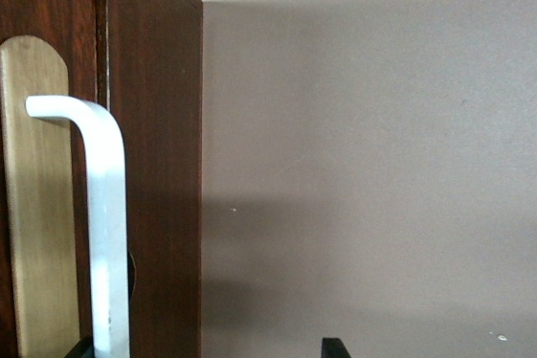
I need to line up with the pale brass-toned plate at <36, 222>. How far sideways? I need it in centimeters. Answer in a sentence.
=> Laterally, the pale brass-toned plate at <36, 222> lies away from the gripper tips by 6 centimetres left.
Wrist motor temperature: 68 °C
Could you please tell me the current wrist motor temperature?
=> The wrist motor temperature is 68 °C.
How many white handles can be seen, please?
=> Just one
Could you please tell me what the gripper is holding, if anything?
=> The gripper isn't holding anything.
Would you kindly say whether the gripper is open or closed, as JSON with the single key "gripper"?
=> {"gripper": "open"}
